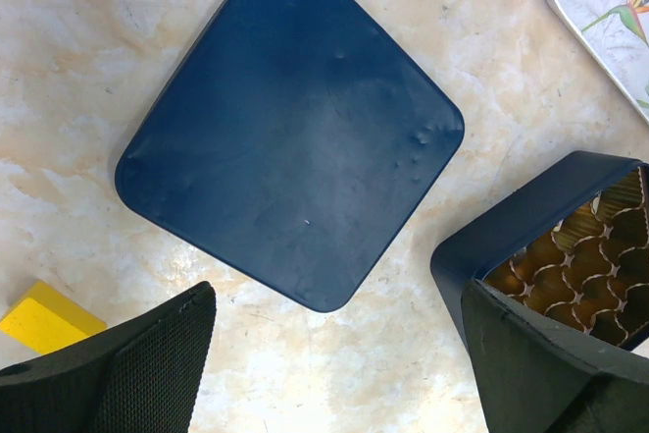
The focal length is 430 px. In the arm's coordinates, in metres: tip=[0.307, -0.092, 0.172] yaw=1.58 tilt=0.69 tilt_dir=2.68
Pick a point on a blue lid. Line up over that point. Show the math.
Blue lid: at (295, 142)
Where the gripper would land: (259, 209)
Offset right in the picture ≈ 0.025 m
Offset up in the picture ≈ 0.044 m
Picture right, in the arm's axes = (cos(yaw), sin(yaw)) = (cos(1.58), sin(1.58)) = (-0.009, 1.000)
Picture up, in the arm's axes = (-sin(yaw), cos(yaw)) = (-1.000, -0.009)
Move = offset right · picture right + offset up · picture up = 0.025 · (-0.009, 1.000) + 0.044 · (-1.000, -0.009) = (-0.044, 0.025) m
New position = tip + move = (0.307, -0.092) + (-0.044, 0.025) = (0.263, -0.067) m
Distance to move = √((-0.044)² + 0.025²) = 0.051 m
Already lined up (within 0.02 m)? 0.051 ≥ 0.02, so no
